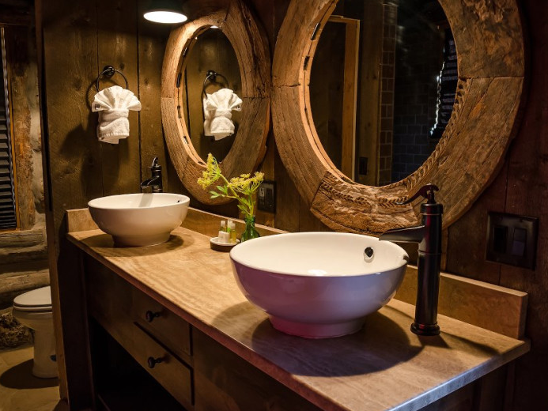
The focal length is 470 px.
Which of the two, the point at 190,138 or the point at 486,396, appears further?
the point at 190,138

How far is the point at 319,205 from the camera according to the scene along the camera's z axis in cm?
156

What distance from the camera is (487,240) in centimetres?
113

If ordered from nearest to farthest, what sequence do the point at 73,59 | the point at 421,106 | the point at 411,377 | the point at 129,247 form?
the point at 411,377 → the point at 421,106 → the point at 129,247 → the point at 73,59

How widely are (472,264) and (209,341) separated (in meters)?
0.69

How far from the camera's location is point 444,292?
1191 mm

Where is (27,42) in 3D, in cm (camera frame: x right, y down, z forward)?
(-172, -114, 327)

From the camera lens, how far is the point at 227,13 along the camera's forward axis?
198cm

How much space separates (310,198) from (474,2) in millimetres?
758

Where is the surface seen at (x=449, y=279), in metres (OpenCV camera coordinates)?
(0.44, 0.18, 1.18)

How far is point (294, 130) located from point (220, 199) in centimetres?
59

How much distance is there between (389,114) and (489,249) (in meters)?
0.45

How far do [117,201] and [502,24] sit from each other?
1.87 metres

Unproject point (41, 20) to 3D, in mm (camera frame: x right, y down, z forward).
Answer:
(-1083, -864, 2189)

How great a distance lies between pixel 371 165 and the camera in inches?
55.8

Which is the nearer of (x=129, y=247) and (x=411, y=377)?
(x=411, y=377)

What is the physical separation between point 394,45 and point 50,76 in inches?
66.8

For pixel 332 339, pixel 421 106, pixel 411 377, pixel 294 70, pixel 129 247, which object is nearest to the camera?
pixel 411 377

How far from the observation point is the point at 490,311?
1.09 metres

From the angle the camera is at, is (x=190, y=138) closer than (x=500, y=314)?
No

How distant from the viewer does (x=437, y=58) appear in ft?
3.96

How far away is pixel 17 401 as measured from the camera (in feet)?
8.85

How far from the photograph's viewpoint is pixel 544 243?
1020 millimetres
